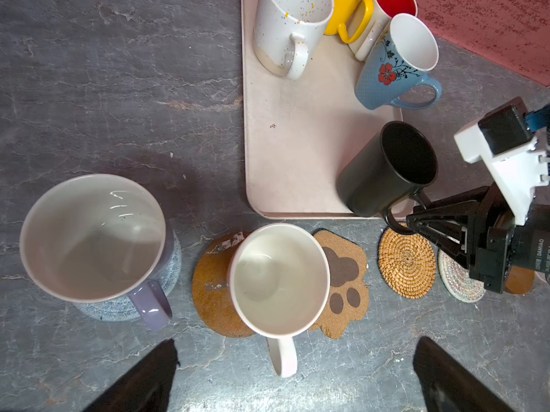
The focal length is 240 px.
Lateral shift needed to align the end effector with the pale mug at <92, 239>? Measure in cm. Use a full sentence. The left-right offset of the pale mug at <92, 239> with respect to the end effector is 19.2 centimetres left.
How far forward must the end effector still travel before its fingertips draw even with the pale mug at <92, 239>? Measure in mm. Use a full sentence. Looking down the gripper's axis, the fingertips are behind the pale mug at <92, 239> by 139 millimetres.
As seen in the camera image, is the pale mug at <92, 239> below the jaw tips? No.
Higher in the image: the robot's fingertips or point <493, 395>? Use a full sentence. In the image, the robot's fingertips appear higher than point <493, 395>.
